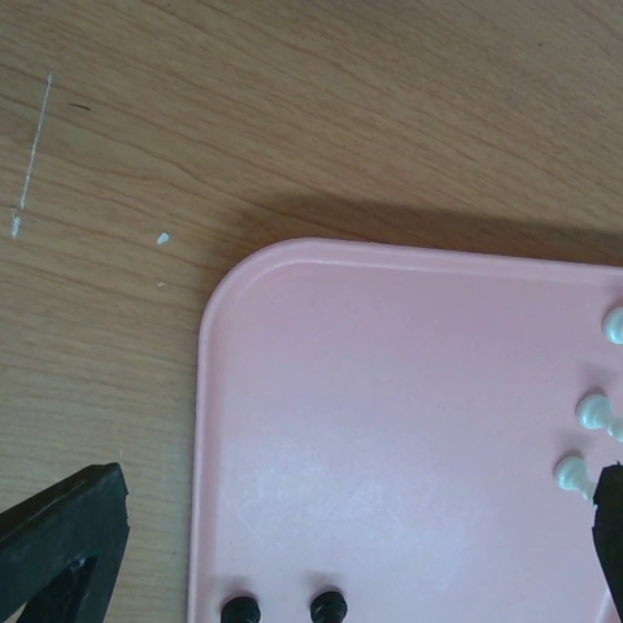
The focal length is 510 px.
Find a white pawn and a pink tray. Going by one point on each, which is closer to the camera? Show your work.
White pawn: at (593, 412), depth ~ 21.7 cm
Pink tray: at (392, 390), depth ~ 19.4 cm
Compare the depths: 19.4 < 21.7
Answer: pink tray
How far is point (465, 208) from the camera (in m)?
0.182
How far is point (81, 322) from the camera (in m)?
0.158
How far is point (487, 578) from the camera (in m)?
0.238
